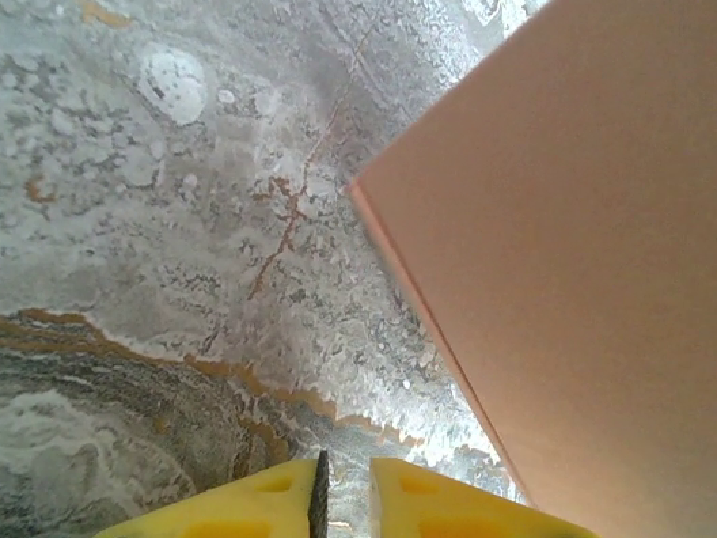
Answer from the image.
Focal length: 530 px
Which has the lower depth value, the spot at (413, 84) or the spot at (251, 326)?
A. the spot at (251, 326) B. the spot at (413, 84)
A
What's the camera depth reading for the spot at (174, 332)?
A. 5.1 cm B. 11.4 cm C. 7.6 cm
C
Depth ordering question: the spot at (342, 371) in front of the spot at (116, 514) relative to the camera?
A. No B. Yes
A
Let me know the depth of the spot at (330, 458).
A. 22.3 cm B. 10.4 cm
B
